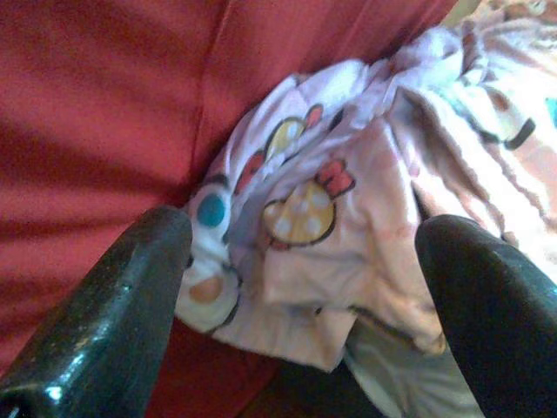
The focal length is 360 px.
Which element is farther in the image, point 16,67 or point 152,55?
point 152,55

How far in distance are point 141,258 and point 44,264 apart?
0.172 m

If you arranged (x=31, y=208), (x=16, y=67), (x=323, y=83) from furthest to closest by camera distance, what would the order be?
(x=323, y=83) → (x=31, y=208) → (x=16, y=67)

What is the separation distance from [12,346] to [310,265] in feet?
0.694

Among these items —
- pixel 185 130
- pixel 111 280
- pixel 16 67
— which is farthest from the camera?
pixel 185 130

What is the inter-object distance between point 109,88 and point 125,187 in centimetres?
8.0

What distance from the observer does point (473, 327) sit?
76 millimetres

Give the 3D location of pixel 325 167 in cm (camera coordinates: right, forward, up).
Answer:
(4.1, 30.2, 3.6)

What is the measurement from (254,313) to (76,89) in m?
0.248

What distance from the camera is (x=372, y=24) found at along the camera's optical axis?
0.428 metres

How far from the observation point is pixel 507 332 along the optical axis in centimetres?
6.6

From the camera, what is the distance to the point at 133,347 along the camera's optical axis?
64 mm

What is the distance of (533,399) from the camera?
0.061 m

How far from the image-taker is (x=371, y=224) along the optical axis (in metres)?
0.264

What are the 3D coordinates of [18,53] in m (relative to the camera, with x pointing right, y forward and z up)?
(-0.095, 0.127, 0.057)

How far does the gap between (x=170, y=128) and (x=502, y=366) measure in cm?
22.7

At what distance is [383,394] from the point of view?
1.215 ft

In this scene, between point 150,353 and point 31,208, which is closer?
point 150,353

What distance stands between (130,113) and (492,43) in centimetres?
67.5

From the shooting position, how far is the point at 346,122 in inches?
13.75

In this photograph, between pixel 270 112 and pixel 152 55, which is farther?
pixel 270 112

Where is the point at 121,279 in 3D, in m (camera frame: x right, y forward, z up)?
(-0.029, 0.065, -0.013)

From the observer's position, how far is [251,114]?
1.098 feet
